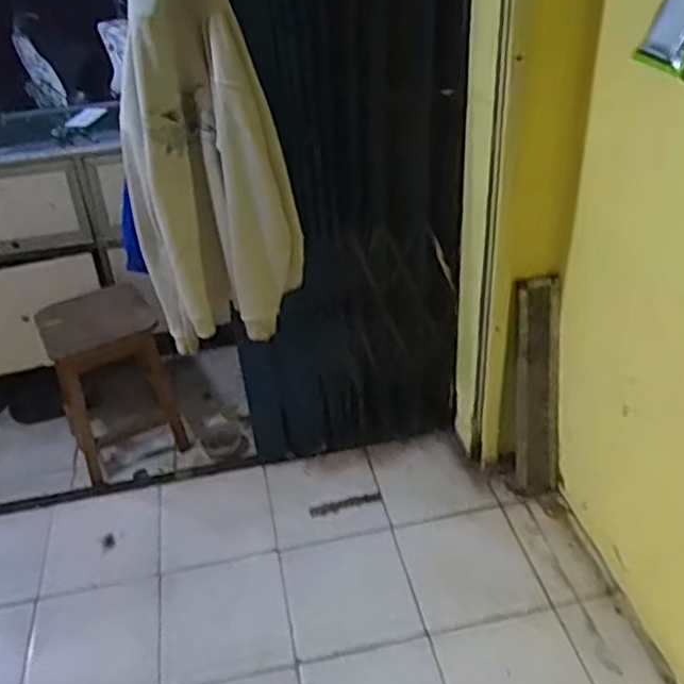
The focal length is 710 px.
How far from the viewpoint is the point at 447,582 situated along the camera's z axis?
5.960 feet

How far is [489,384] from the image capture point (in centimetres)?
189.0

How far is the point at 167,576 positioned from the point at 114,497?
358 mm

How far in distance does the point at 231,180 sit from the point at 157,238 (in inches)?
8.04

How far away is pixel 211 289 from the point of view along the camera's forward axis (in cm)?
163.8

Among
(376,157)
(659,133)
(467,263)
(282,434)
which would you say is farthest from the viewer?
(282,434)

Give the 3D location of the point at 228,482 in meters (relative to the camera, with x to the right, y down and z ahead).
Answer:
(-0.334, 0.406, 2.104)

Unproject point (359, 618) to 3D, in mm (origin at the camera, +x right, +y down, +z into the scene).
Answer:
(37, 632, 1696)

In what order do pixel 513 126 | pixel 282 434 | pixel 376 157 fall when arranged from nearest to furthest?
1. pixel 513 126
2. pixel 376 157
3. pixel 282 434

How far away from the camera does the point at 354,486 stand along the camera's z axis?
204.6cm

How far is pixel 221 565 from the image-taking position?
6.045 feet

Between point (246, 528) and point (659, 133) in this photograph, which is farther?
point (246, 528)

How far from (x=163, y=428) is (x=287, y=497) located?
447 mm

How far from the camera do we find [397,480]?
2052 millimetres

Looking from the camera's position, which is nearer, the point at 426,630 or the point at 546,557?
the point at 426,630

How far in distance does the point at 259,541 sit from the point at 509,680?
2.238 feet

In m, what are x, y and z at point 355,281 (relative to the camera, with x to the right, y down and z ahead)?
(0.035, -0.163, 1.866)

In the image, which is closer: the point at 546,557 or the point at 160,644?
the point at 160,644

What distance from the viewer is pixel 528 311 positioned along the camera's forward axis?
178.0 centimetres

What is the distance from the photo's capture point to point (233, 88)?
1.380m

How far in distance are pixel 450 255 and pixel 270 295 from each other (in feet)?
1.696

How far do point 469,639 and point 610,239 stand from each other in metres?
0.961

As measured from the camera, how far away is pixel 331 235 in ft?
5.772
